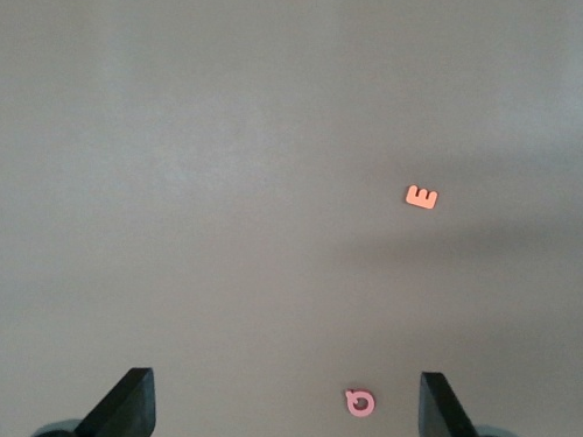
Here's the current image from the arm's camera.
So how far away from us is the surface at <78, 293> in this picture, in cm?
approx. 55.9 centimeters
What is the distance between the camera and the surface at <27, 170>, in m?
approx. 0.546 meters
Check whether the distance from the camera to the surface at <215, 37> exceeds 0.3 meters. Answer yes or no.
yes
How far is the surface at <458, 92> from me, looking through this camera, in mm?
approx. 493 millimeters
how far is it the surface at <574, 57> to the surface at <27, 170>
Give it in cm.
approx. 63.5 centimeters
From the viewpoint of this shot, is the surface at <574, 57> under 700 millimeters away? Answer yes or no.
yes
